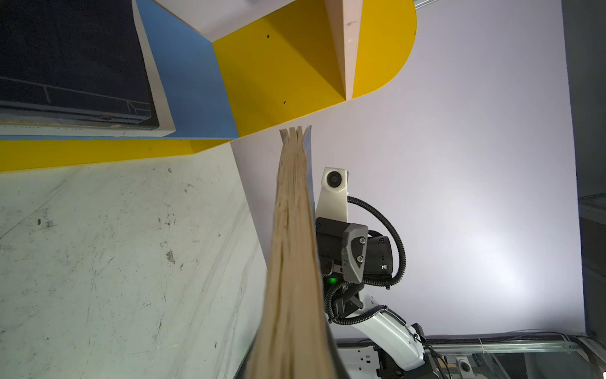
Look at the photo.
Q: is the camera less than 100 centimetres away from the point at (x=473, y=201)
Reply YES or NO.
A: YES
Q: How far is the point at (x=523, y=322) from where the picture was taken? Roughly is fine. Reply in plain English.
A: Along the camera's viewing axis, the point at (x=523, y=322) is 69 centimetres out.
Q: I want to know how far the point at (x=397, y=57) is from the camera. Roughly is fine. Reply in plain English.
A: The z-distance from the camera to the point at (x=397, y=57) is 39 centimetres.
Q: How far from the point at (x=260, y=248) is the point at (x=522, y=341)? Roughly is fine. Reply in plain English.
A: distance from the point at (x=522, y=341) to the point at (x=260, y=248) is roughly 92 centimetres
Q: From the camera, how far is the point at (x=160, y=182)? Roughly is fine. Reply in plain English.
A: The point at (x=160, y=182) is at a depth of 44 centimetres.
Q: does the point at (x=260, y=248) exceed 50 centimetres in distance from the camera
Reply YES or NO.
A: YES
